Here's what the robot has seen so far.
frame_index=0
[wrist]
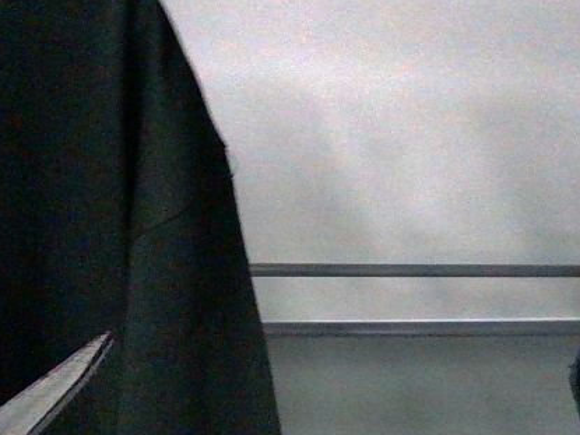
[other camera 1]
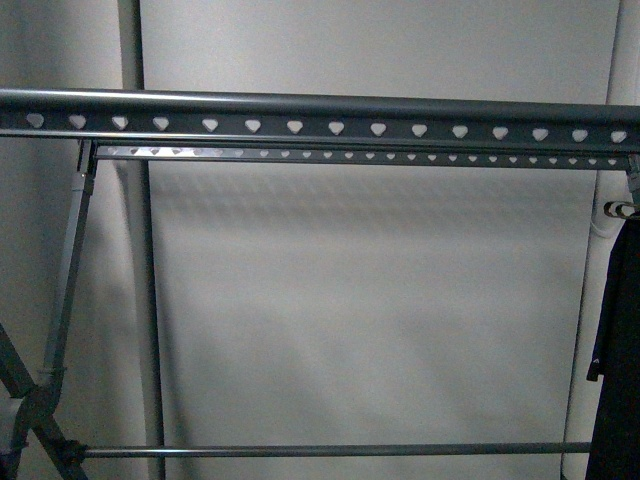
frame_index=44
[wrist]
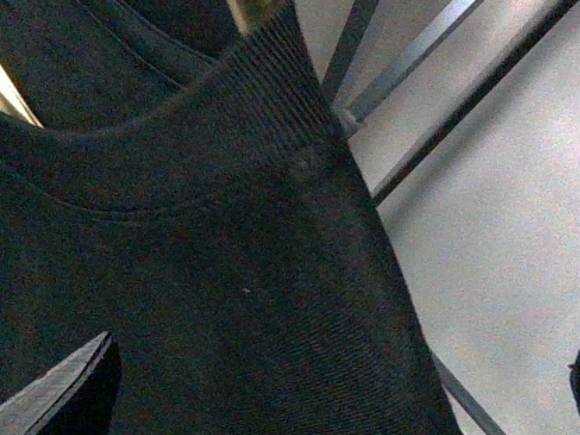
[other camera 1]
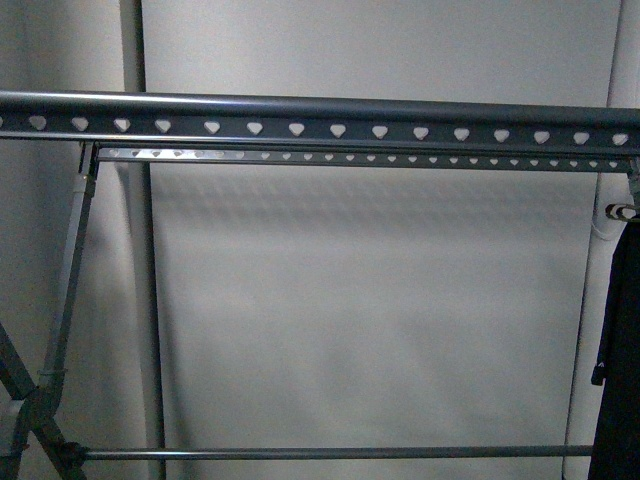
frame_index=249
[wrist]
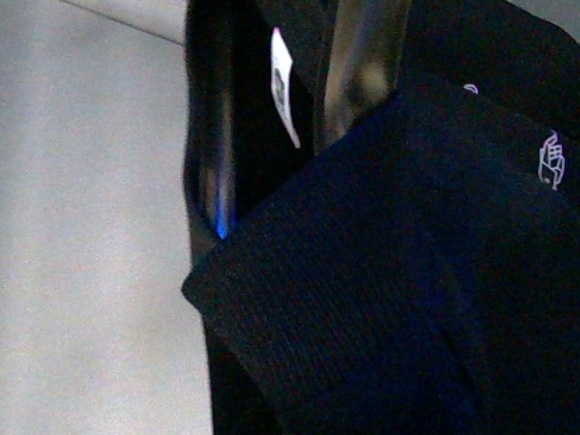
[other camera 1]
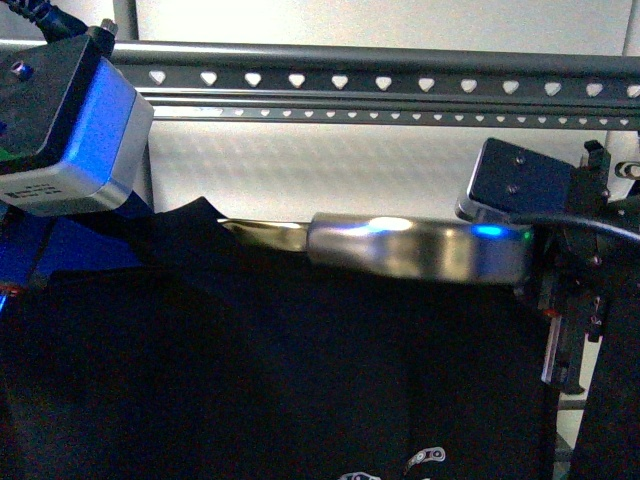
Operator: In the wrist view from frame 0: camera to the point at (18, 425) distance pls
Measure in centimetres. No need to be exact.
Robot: It's roughly 7 cm from the lens.
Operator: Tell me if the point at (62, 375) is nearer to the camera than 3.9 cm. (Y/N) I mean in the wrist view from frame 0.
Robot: N
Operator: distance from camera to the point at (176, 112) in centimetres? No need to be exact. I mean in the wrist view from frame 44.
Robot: Its depth is about 11 cm.
